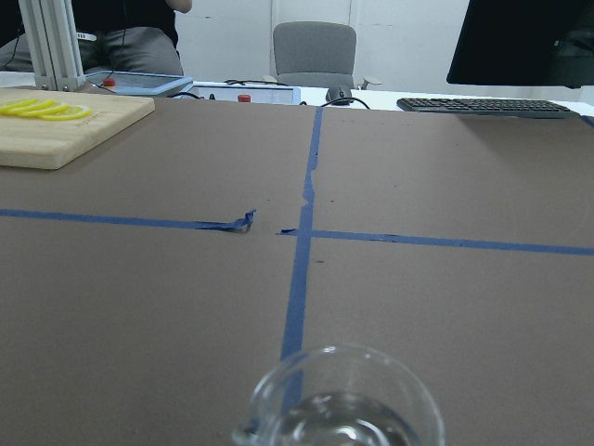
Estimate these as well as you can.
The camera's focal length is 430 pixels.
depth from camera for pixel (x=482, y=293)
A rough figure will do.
266 millimetres
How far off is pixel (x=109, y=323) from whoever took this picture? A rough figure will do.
228 millimetres
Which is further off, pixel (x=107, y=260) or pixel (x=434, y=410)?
pixel (x=107, y=260)
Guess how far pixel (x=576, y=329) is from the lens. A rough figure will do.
241 millimetres
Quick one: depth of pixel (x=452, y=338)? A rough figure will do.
230 millimetres
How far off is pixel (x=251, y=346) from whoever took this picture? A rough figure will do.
219 millimetres
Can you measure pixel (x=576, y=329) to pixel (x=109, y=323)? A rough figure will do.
258 millimetres
